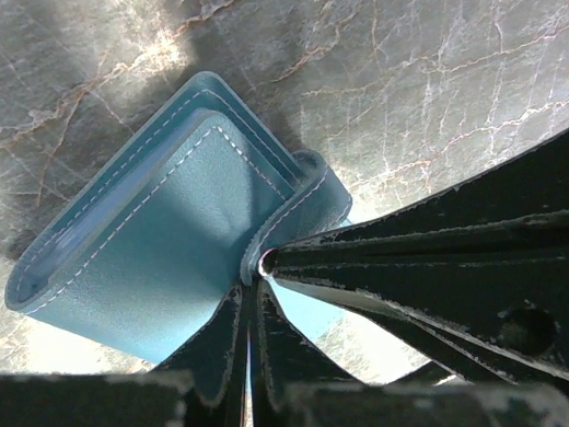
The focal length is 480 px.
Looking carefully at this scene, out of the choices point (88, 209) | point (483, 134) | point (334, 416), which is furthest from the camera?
point (483, 134)

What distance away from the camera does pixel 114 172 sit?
11.8cm

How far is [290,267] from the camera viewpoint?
5.24 inches

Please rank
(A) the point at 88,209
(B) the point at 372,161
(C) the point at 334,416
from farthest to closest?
(B) the point at 372,161
(A) the point at 88,209
(C) the point at 334,416

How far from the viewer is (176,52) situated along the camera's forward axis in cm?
11.4

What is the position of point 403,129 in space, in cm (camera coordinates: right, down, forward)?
(4.0, -2.9, 16.7)

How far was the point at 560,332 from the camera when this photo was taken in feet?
0.238

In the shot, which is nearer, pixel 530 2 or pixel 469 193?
pixel 469 193

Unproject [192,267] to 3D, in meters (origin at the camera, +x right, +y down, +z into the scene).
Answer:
(-0.026, 0.015, 0.131)

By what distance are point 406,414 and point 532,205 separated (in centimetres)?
6.5

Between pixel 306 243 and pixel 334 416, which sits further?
pixel 306 243

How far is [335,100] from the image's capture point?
0.478 ft

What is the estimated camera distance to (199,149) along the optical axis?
0.112 m

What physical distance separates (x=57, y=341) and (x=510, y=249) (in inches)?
5.14

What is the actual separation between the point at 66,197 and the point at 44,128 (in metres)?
0.020

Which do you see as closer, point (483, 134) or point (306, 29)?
point (306, 29)

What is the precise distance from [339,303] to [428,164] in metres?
0.077

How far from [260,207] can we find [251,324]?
38mm

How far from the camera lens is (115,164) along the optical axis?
117 millimetres

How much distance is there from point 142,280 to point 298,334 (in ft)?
0.161

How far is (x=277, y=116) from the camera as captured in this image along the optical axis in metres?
0.139

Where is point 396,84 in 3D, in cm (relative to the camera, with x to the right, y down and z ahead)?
(3.5, -4.1, 15.4)

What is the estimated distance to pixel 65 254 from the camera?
115mm
